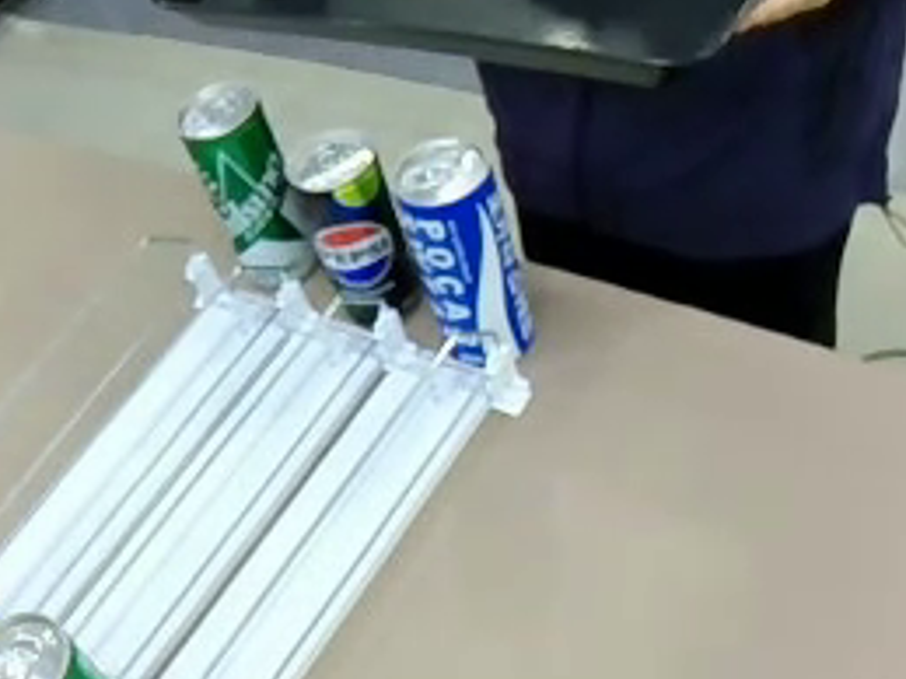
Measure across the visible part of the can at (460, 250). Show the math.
Physical span ≈ 5.0 cm
Opposite edges: (417, 264), (511, 236)
Span in the image = sqrt((511 - 417)^2 + (264 - 236)^2) = 98 px
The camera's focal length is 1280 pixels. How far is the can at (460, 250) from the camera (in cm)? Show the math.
Depth = focal length * physical span / span in the image = 1280 * 5.0 / 98 = 65.3 cm
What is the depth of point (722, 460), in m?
0.63
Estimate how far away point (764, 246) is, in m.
0.83
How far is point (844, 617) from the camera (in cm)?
55.2
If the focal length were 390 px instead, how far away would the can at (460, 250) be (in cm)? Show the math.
Depth = focal length * physical span / span in the image = 390 * 5.0 / 98 = 19.9 cm
